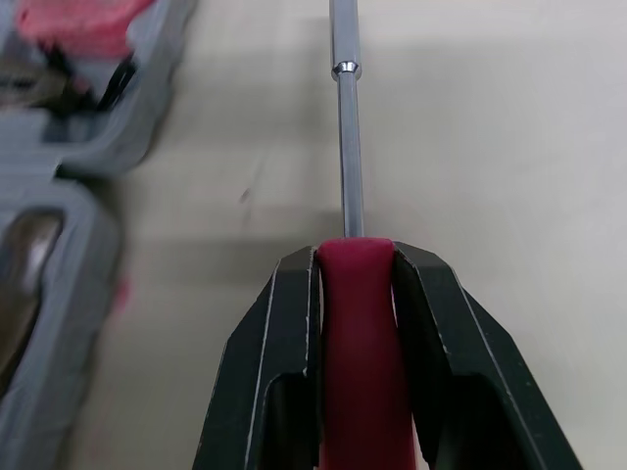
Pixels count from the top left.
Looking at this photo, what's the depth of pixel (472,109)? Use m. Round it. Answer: Close to 0.13 m.
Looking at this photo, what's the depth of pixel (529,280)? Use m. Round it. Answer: Close to 0.11 m.
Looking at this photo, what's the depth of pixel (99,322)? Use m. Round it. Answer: Close to 0.11 m.
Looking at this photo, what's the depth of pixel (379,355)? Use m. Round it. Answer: Close to 0.08 m.
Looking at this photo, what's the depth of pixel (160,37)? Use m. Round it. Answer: Close to 0.14 m.
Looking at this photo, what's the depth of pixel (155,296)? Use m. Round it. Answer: Close to 0.12 m.
